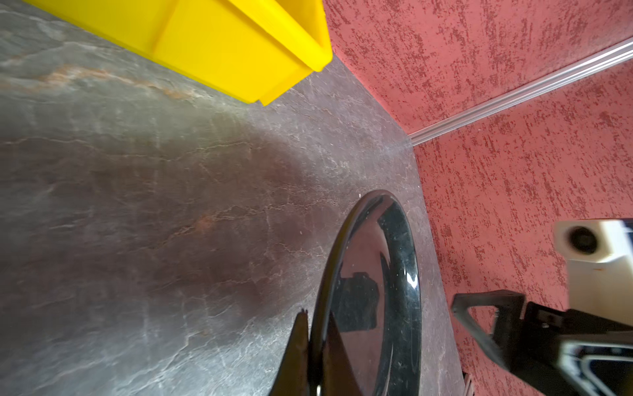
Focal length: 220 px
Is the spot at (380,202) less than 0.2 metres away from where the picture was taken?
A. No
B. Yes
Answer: B
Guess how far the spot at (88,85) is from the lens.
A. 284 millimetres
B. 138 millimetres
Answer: B
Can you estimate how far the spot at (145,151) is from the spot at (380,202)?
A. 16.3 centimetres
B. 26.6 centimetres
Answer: A
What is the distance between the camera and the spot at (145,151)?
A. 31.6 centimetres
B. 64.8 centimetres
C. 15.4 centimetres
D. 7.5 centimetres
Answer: C
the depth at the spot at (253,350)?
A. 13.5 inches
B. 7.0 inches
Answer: B
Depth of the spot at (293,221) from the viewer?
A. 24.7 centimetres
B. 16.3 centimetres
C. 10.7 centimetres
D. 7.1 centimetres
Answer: A
